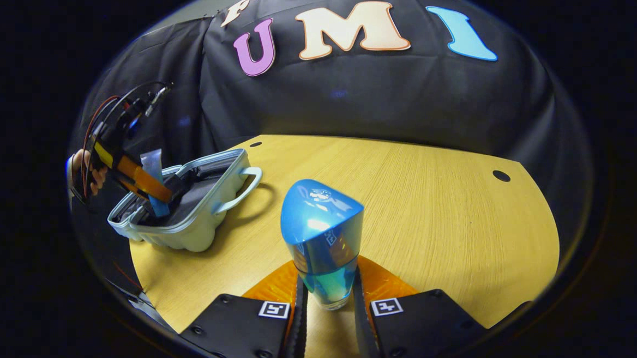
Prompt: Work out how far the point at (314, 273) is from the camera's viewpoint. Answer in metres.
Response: 0.077

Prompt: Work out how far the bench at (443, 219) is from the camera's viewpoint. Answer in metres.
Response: 0.205

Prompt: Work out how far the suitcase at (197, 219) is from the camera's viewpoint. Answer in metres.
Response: 0.197

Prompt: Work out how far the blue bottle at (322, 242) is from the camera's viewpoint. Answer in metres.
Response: 0.066

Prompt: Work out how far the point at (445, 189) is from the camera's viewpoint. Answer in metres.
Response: 0.261

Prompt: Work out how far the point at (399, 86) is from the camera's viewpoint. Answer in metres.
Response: 0.389

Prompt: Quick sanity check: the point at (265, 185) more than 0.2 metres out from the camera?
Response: Yes

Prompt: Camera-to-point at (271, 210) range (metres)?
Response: 0.298

